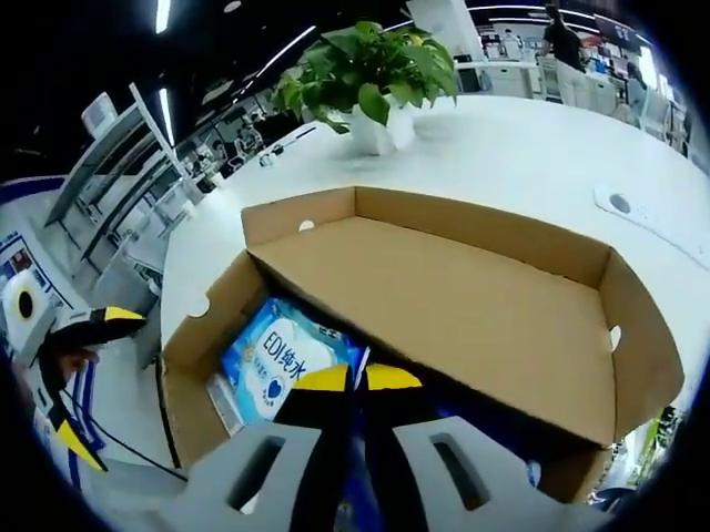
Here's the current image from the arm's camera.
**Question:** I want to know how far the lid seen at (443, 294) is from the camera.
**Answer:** roughly 13.3 cm

